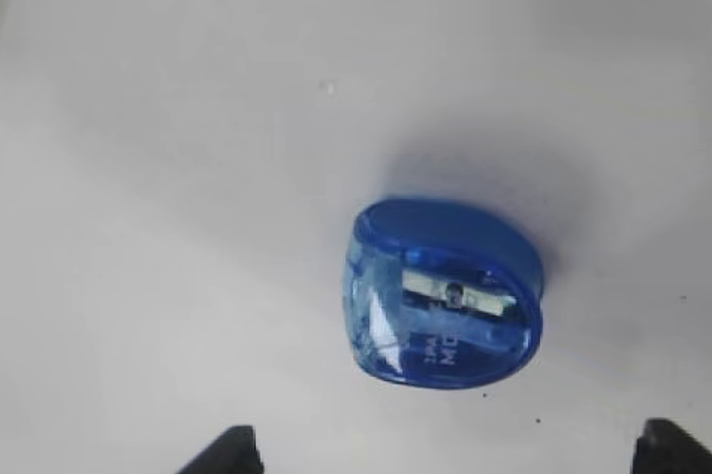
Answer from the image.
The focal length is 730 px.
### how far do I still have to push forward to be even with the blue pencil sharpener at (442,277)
2.7 centimetres

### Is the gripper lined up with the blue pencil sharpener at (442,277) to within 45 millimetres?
yep

